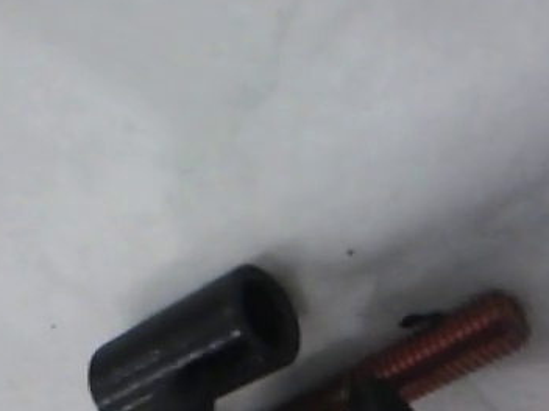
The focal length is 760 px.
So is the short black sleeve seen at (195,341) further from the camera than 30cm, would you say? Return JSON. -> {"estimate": false}
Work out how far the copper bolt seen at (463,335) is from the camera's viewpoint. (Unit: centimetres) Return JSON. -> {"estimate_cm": 11.7}
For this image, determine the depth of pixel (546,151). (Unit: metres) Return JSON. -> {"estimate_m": 0.108}
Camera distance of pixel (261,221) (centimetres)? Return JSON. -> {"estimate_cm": 12.5}
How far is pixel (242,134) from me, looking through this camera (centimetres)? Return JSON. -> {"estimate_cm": 12.0}
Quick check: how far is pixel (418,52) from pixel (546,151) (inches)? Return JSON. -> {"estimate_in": 0.9}
